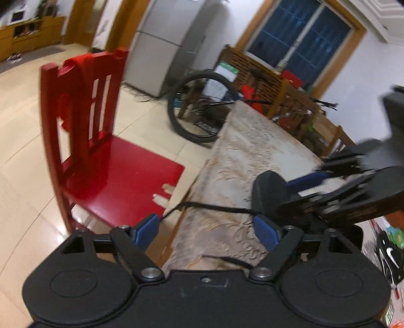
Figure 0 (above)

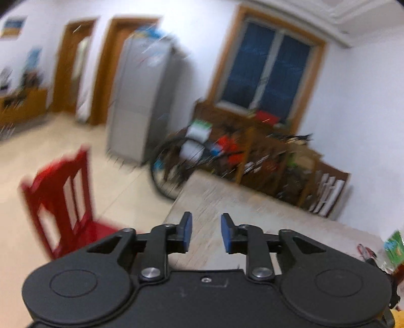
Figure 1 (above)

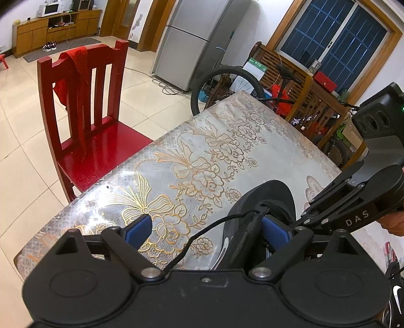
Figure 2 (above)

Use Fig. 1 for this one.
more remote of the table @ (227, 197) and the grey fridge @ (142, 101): the grey fridge
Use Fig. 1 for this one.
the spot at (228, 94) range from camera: 228.7 cm
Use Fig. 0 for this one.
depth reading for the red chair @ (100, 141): 69.1 cm
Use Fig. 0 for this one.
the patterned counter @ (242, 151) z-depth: 47.3 cm
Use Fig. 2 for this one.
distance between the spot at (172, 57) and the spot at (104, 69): 151.4 cm
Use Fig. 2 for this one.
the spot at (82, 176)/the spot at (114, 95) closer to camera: the spot at (82, 176)
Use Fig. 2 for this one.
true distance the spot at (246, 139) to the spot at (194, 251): 31.1 cm
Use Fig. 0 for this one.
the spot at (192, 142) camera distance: 173.0 cm
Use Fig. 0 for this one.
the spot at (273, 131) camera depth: 71.9 cm
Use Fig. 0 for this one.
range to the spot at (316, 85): 203.6 cm
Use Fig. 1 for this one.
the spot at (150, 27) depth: 194.2 cm
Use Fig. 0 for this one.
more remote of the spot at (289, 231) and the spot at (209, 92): the spot at (209, 92)
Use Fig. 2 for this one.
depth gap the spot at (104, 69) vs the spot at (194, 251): 30.3 cm
